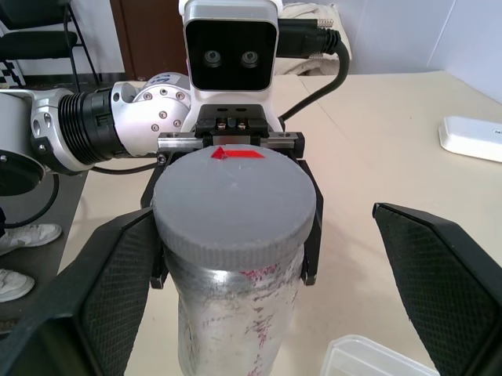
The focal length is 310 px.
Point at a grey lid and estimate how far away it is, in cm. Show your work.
Position in the image: (230, 213)
Endpoints: (153, 207), (314, 207)
Size in pixels = 314 - 153 = 161 px
Physical size ~ 4.5 cm
Distance = focal length * physical size / size in pixels = 310 * 4.5 / 161 = 8.7 cm
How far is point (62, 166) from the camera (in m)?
0.237
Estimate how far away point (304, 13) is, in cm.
115.6
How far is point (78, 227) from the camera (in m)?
0.361
